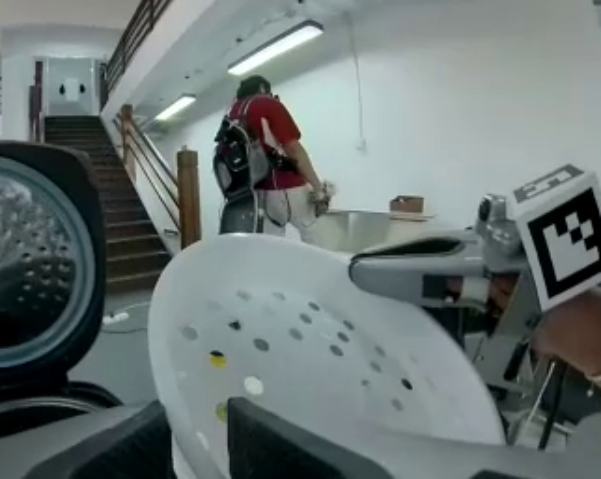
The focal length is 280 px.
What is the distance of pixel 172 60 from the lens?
2559 mm

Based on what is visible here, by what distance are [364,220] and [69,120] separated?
5313mm

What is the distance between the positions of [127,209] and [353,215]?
250.7 centimetres

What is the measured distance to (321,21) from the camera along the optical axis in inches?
99.48

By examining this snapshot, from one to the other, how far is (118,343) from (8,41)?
644.1cm

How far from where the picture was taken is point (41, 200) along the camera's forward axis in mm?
184

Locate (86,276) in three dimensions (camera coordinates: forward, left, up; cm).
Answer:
(22.9, 21.6, -3.7)

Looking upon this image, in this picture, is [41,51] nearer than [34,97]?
No

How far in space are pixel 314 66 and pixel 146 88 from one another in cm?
214.7

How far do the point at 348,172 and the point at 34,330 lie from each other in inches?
106.93

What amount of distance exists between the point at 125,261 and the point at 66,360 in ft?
8.302

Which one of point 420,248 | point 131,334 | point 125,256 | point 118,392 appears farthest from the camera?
point 125,256

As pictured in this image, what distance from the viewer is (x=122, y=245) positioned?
2450 mm

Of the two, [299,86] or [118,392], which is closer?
[118,392]

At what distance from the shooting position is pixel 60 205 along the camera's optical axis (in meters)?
0.197

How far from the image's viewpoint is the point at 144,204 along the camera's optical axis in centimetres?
309.5

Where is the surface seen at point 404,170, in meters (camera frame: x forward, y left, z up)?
(2.392, -0.858, 0.557)

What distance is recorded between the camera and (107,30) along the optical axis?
418.3 centimetres

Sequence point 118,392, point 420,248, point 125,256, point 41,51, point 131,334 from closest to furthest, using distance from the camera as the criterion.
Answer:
point 420,248 → point 118,392 → point 131,334 → point 125,256 → point 41,51

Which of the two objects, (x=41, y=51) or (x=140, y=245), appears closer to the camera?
(x=140, y=245)

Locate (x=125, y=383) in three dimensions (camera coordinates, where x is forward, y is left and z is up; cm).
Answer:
(111.2, 83.5, -74.3)

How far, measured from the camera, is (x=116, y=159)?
357.1 centimetres

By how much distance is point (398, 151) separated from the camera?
240.7cm
